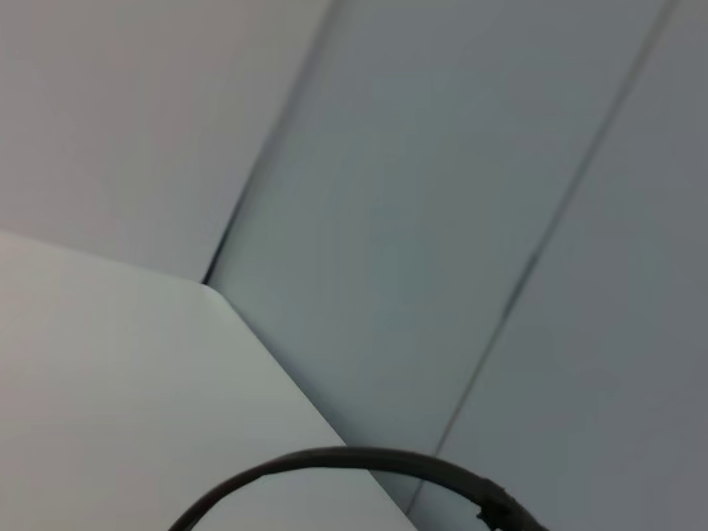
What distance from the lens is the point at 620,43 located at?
0.517 m

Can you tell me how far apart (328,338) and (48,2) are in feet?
1.204

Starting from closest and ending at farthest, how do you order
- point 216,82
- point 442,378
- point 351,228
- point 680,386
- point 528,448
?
point 680,386 < point 528,448 < point 442,378 < point 351,228 < point 216,82

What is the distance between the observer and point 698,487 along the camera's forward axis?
1.319ft

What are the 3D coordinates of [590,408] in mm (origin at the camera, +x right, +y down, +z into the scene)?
(138, 84, 467)

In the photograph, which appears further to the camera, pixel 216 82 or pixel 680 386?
pixel 216 82

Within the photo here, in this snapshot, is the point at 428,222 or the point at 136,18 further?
the point at 136,18

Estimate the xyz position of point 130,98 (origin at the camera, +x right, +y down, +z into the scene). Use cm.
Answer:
(-20.6, -15.4, 75.9)

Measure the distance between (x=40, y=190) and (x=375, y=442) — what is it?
1.282 feet

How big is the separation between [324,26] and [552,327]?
0.438 metres

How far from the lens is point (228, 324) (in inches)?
30.43

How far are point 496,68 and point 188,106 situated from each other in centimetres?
32.2

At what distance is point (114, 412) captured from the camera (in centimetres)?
52.2

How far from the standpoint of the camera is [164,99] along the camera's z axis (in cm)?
77.4

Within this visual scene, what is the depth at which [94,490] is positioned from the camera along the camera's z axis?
1.419 ft

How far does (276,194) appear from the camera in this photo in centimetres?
80.9

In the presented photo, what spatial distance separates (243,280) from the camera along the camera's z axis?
82.3 cm

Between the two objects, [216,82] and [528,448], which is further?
[216,82]

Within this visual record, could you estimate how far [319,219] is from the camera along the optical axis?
74.1 cm

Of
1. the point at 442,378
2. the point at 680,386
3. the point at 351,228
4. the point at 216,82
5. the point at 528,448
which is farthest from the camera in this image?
the point at 216,82

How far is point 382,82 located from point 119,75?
23.9cm

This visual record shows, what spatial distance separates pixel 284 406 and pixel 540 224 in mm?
252

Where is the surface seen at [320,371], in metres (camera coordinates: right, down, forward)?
(-0.029, 0.091, 0.688)
